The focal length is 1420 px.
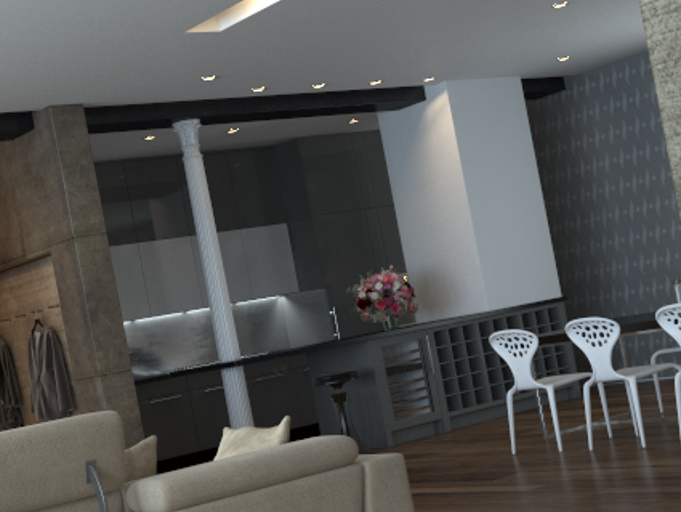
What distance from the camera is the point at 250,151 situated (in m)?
14.5

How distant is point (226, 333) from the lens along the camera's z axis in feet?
37.1

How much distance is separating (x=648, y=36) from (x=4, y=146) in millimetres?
8541

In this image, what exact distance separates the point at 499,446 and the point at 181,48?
358 cm

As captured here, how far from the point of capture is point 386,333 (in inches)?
464

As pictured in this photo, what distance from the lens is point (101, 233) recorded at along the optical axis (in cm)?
1031

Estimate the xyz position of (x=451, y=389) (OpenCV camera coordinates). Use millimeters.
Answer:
(955, 1152, 12292)

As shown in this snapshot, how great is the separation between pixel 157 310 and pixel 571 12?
5.15 meters

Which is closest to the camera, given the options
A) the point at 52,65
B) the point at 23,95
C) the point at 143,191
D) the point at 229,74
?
the point at 52,65

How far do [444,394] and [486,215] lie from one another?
5.48 feet

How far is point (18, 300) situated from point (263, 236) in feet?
12.1

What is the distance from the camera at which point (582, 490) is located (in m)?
7.36

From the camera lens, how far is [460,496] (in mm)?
7944

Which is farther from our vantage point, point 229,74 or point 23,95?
point 229,74

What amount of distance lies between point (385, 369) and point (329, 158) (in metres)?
3.45

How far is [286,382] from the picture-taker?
45.4 feet

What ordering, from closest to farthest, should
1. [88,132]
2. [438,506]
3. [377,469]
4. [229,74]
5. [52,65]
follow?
[377,469], [438,506], [52,65], [229,74], [88,132]

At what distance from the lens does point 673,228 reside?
1311 centimetres

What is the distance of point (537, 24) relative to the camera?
10.8 meters

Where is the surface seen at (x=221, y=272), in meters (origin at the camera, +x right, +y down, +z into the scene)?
(-0.95, 0.13, 11.38)

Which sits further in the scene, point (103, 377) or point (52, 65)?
point (103, 377)

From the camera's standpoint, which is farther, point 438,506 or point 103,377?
point 103,377

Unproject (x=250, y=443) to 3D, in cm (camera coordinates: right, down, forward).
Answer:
(-34, 72, 543)
